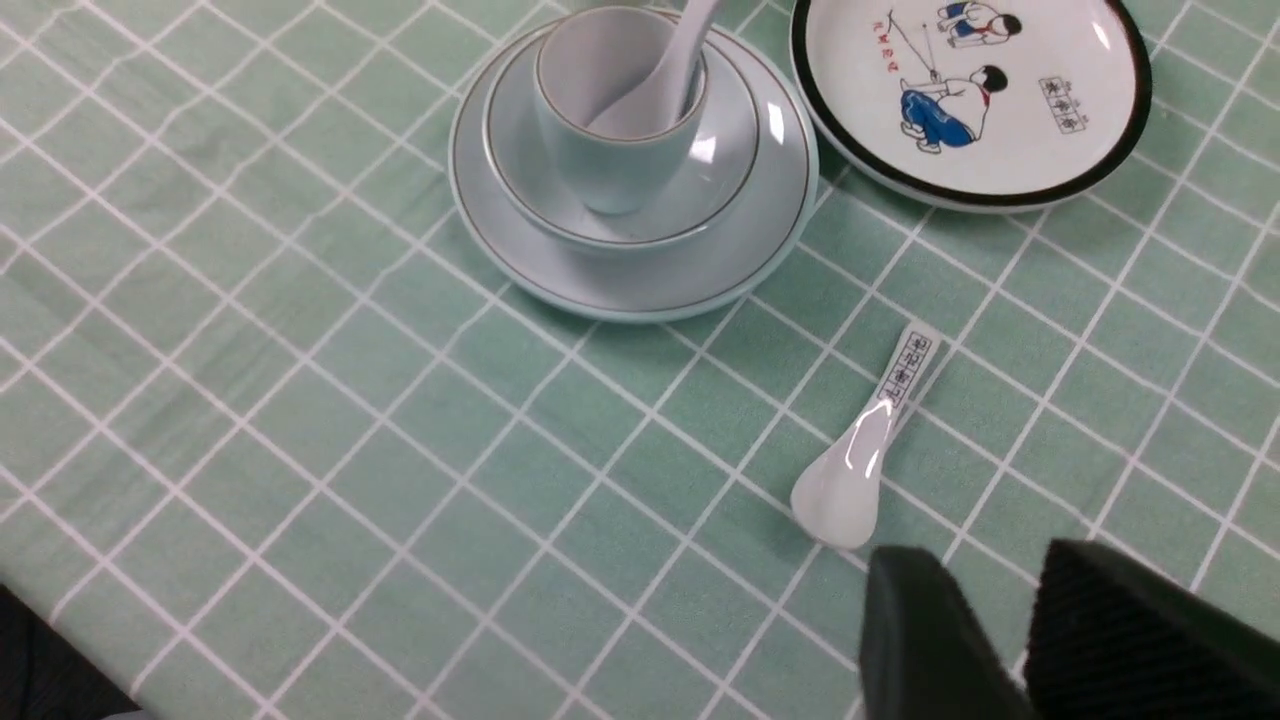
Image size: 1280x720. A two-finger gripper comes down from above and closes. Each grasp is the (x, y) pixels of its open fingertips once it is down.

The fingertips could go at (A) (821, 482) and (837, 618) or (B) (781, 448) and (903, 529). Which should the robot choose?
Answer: B

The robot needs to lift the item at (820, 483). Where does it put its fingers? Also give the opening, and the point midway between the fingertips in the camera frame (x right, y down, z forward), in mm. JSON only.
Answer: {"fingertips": [[819, 414], [909, 453]], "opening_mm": 44, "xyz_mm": [96, 27, 420]}

